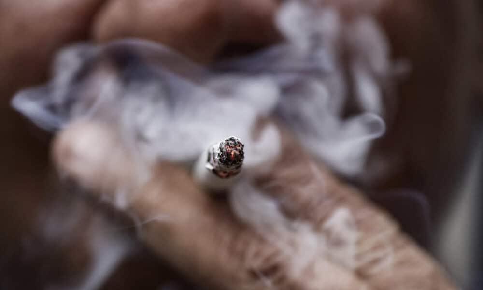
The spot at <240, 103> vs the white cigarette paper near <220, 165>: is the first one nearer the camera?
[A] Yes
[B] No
B
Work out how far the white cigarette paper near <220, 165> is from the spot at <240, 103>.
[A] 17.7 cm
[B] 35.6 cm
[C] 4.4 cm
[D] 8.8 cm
C
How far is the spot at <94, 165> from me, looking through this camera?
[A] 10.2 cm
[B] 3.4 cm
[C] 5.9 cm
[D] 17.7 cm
D
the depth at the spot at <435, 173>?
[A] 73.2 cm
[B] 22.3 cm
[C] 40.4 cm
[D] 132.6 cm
B
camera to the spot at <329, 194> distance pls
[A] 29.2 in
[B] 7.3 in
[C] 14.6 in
B
